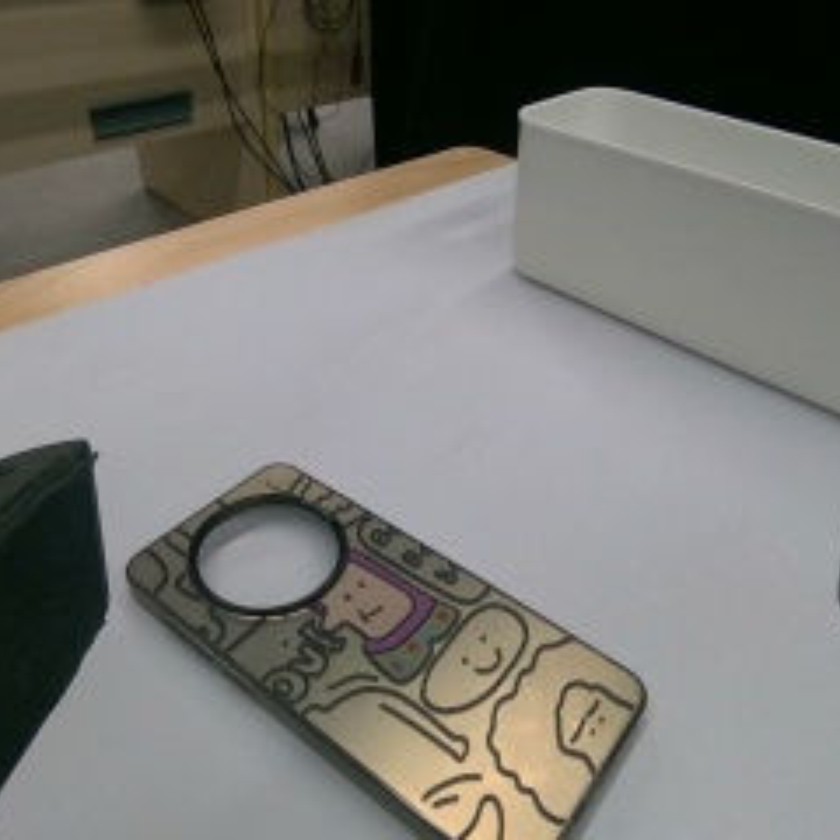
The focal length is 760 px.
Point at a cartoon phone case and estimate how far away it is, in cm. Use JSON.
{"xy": [439, 691], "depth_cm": 22.6}
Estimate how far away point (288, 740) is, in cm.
22.4
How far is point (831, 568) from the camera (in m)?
0.285
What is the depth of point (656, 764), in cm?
22.2
